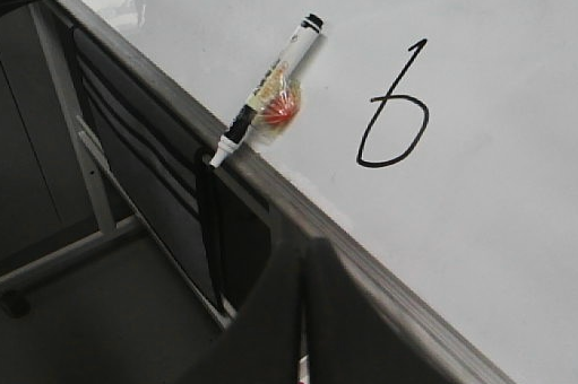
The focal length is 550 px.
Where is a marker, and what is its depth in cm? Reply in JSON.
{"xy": [307, 32], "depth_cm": 39.9}
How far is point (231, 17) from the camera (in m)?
0.478
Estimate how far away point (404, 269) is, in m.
0.319
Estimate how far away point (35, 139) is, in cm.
114.0
